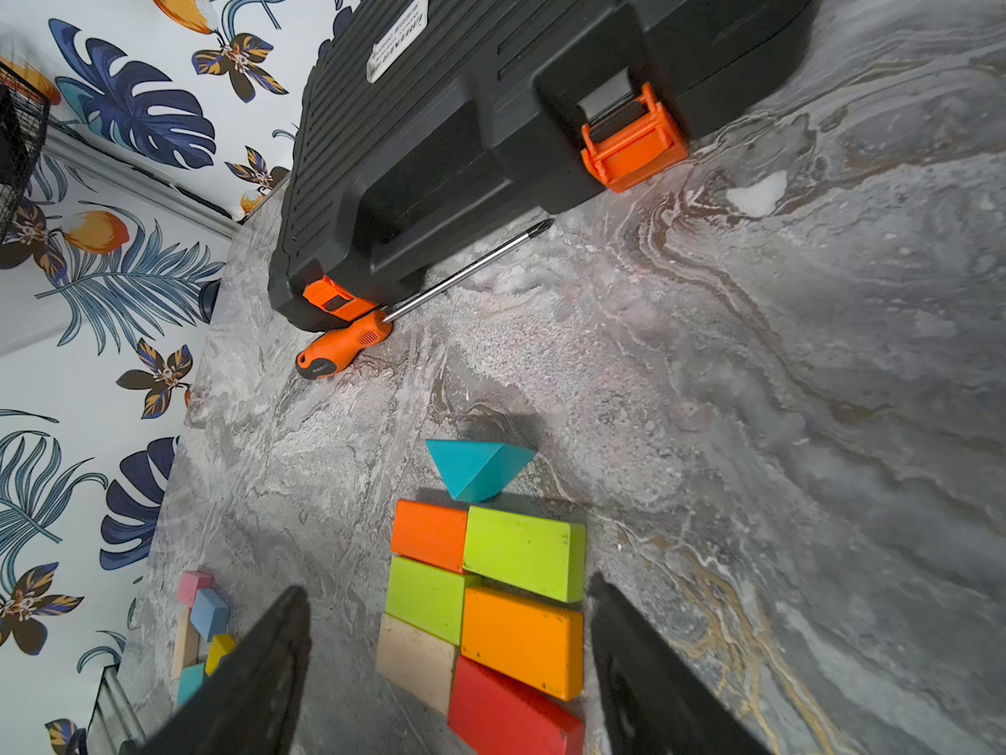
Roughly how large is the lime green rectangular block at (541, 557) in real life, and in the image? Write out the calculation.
True size: about 6.1 cm
Edge pixels: (465, 544), (584, 565)
Apparent size = sqrt((584 - 465)^2 + (565 - 544)^2) = 121 px
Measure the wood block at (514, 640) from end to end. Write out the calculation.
True size: about 5.8 cm
Edge pixels: (463, 627), (582, 659)
Apparent size = sqrt((582 - 463)^2 + (659 - 627)^2) = 123 px
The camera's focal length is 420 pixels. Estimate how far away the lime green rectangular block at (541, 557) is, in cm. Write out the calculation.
Depth = focal length * true size / apparent size = 420 * 6.1 / 121 = 21.2 cm
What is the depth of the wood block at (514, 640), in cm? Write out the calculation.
Depth = focal length * true size / apparent size = 420 * 5.8 / 123 = 19.8 cm
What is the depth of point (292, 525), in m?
0.38
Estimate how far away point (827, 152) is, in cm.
16.8
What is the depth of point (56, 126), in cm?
67.3
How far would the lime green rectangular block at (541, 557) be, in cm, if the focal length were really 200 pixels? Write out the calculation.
Depth = focal length * true size / apparent size = 200 * 6.1 / 121 = 10.1 cm
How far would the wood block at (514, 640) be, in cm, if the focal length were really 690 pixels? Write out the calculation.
Depth = focal length * true size / apparent size = 690 * 5.8 / 123 = 32.5 cm
